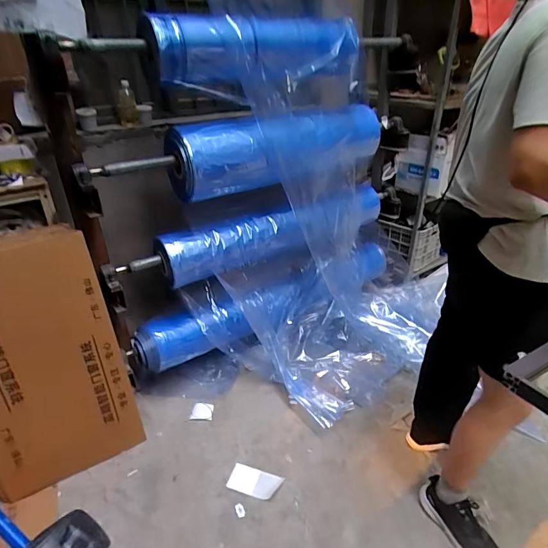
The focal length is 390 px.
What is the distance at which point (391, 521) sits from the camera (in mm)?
1341

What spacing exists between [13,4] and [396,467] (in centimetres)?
206.5

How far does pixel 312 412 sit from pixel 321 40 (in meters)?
1.617

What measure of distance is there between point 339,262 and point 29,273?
1.374m

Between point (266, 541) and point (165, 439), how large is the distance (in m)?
0.577

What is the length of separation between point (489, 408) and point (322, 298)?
43.17 inches

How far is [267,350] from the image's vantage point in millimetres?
1945

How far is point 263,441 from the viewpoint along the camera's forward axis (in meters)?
1.600

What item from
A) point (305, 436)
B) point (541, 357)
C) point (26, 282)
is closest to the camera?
point (541, 357)

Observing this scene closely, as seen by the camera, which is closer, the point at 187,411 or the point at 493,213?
the point at 493,213

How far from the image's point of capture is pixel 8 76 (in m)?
1.326

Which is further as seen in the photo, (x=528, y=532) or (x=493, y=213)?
(x=528, y=532)

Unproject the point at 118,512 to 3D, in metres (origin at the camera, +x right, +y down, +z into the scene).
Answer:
(-0.543, 0.832, 1.363)

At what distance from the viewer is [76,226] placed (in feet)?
4.658

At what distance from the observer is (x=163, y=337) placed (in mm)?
1721

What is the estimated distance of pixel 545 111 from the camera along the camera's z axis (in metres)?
0.773

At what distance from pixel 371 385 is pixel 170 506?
3.198 ft

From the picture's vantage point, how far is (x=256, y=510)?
139.2cm

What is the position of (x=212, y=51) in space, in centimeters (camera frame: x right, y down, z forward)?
(-23.7, -86.3, 151.1)

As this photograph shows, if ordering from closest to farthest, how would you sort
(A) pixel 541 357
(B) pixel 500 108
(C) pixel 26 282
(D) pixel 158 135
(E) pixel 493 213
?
(A) pixel 541 357
(B) pixel 500 108
(E) pixel 493 213
(C) pixel 26 282
(D) pixel 158 135

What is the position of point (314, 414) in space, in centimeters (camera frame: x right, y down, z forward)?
(17.4, 61.2, 169.6)

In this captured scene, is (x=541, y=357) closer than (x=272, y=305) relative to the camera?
Yes

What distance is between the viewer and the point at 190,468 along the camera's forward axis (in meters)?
1.519
